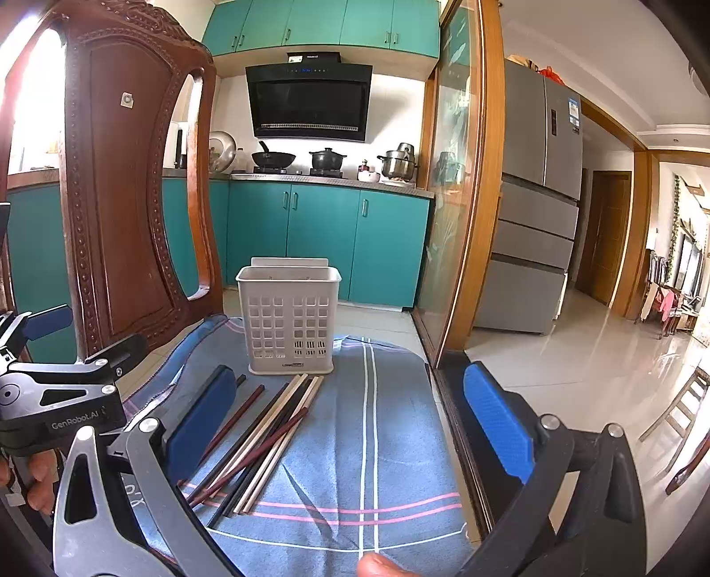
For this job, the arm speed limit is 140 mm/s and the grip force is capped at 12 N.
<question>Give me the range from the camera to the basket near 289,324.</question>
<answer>About 0.37 metres.</answer>
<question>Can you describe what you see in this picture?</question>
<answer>A gripper's open jaws face a blue cloth-covered surface with a bundle of sticks and a light plastic basket, with a carved wooden chair back, a kitchen and a fridge beyond.</answer>
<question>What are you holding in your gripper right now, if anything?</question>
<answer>Nothing</answer>
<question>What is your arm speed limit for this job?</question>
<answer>140 mm/s</answer>
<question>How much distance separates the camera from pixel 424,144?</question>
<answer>About 1.77 metres.</answer>
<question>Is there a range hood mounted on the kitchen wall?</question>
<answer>Yes, a black range hood is mounted on the wall above the stove.</answer>
